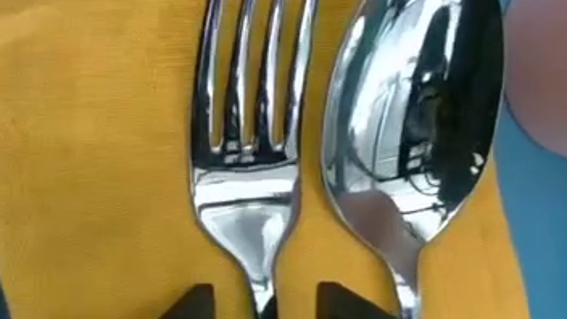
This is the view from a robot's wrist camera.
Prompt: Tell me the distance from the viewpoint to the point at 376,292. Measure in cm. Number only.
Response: 12.1

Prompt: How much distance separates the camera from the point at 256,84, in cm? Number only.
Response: 11.3

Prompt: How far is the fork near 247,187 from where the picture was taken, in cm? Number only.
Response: 11.0

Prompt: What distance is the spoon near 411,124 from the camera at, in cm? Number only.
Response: 12.3

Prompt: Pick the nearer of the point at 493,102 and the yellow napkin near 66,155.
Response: yellow napkin near 66,155

